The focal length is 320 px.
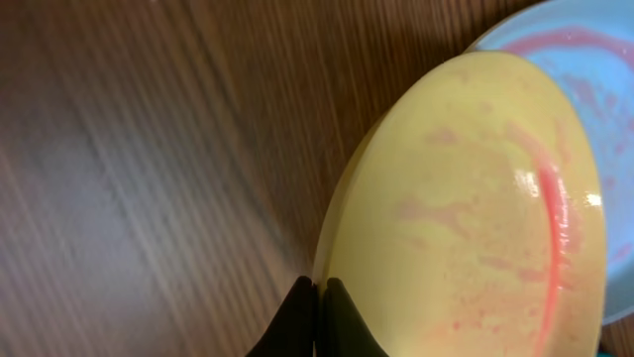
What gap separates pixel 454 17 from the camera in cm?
17.4

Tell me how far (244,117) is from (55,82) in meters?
0.096

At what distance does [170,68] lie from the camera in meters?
0.166

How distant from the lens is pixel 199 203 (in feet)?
0.602

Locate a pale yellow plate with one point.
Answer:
(466, 218)

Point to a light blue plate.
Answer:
(594, 59)

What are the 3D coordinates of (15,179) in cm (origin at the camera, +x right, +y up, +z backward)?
(-16.4, 0.0, -17.2)

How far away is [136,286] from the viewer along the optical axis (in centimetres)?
19.1

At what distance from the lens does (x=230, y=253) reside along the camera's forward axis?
0.628 ft

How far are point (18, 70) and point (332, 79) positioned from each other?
6.26 inches

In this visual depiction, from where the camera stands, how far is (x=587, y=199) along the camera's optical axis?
0.163 metres

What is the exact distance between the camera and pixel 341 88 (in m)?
0.176

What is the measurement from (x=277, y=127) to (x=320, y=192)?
4.5 cm

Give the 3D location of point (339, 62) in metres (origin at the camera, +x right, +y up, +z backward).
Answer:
(0.011, 0.063, -0.173)

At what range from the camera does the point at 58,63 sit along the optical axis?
0.161 meters
